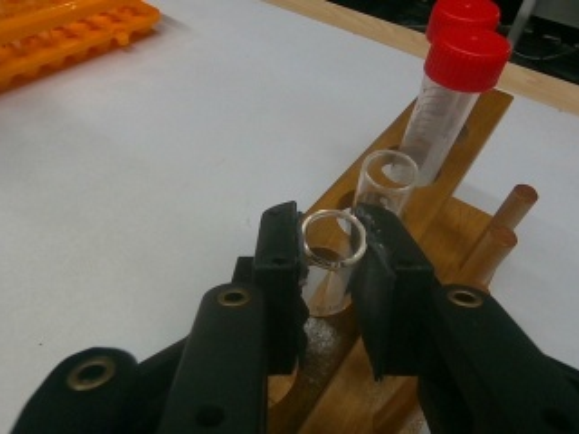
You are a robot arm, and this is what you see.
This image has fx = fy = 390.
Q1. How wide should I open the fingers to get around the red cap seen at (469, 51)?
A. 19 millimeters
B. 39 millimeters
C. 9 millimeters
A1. A

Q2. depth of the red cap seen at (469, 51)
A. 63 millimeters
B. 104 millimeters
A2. B

